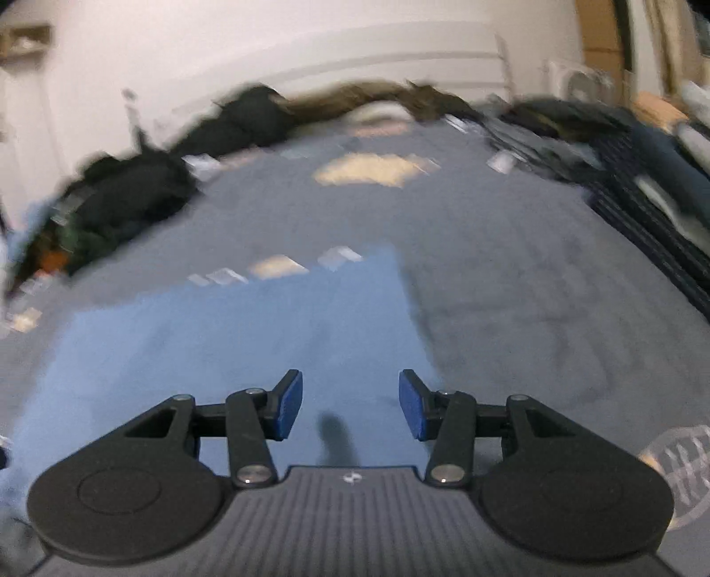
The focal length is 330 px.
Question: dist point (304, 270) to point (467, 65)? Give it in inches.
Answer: approximately 58.4 in

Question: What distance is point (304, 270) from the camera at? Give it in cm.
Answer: approximately 29.0 cm

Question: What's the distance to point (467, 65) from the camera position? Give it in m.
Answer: approximately 1.177 m

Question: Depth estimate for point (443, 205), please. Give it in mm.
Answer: approximately 394 mm

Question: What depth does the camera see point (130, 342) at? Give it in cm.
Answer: approximately 23.9 cm

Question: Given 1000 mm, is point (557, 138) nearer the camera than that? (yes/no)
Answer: yes

